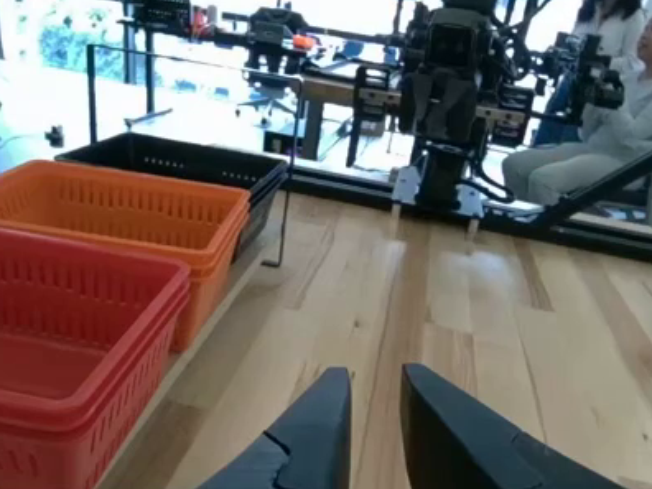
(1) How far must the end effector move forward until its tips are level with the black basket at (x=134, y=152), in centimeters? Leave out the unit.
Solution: 39.6
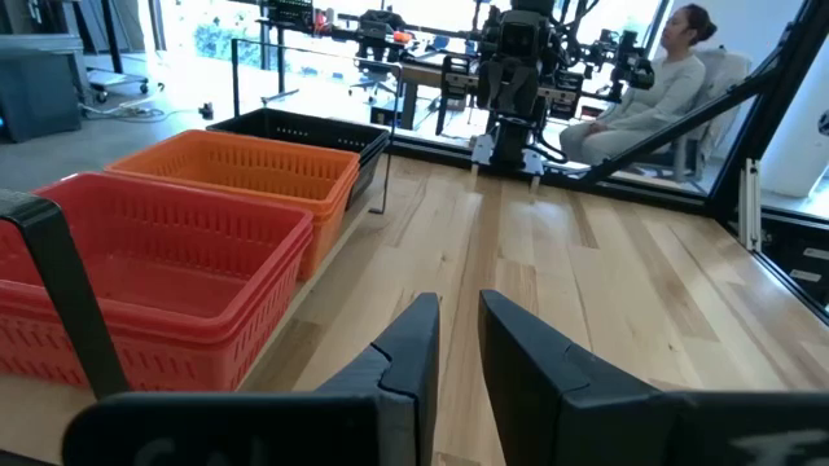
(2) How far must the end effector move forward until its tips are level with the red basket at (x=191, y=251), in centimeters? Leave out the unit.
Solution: 17.0
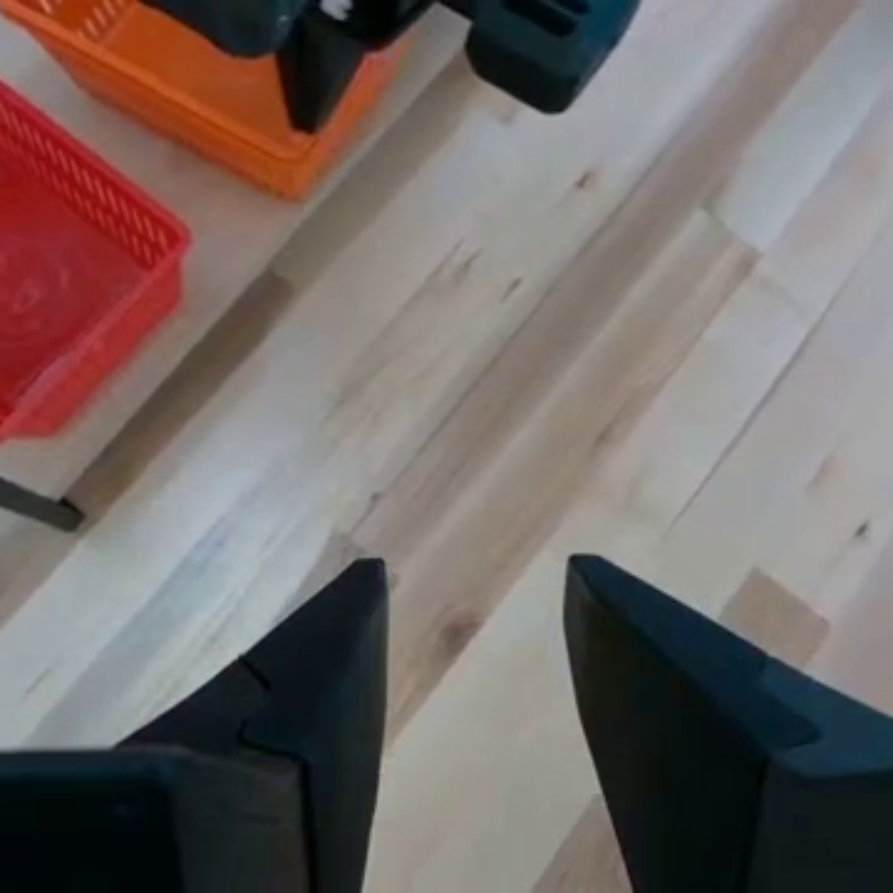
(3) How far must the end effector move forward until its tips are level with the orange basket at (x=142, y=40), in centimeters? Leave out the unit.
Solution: 34.5
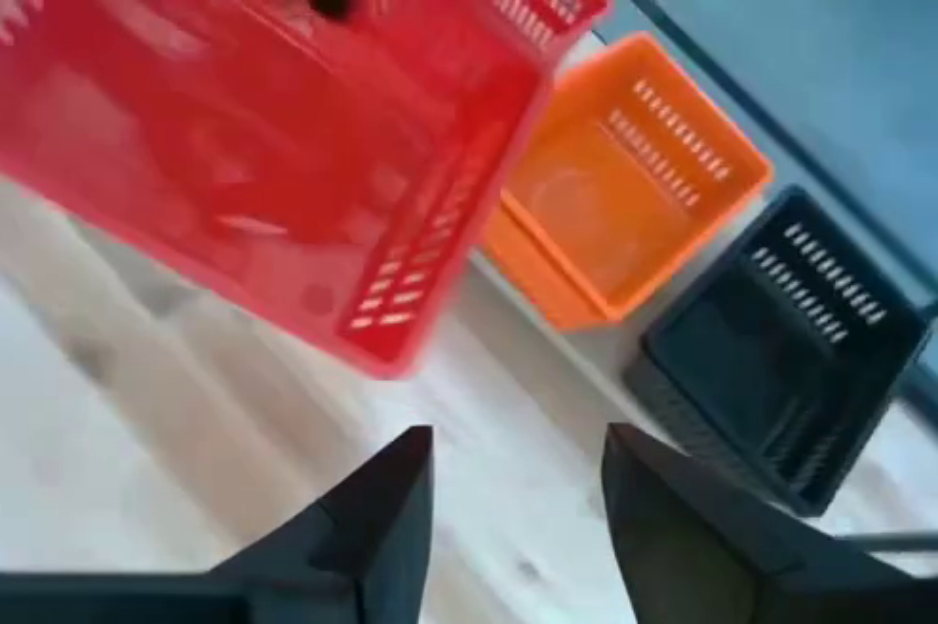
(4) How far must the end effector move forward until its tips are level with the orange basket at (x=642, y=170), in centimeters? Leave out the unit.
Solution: 29.9
